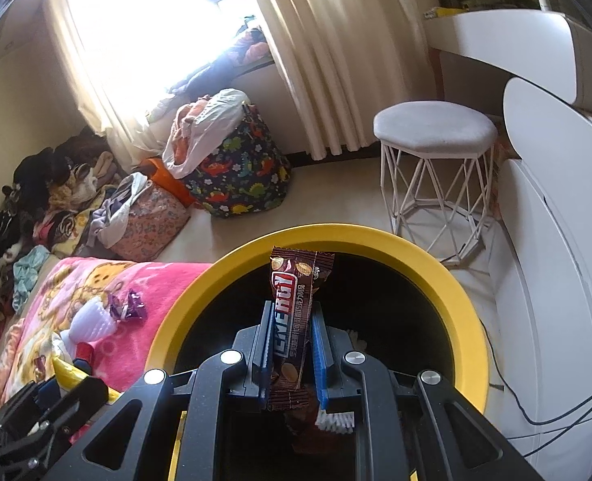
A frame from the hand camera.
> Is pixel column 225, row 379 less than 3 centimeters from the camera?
Nope.
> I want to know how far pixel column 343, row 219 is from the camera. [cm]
Roughly 103.8 centimeters.
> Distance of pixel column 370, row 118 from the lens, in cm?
The camera is 105.9 centimeters from pixel column 370, row 118.
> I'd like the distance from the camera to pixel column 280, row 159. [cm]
124.4 centimeters, roughly.
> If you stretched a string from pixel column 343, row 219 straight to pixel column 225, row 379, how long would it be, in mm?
roughly 1005 millimeters
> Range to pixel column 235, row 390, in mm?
About 66 millimeters.
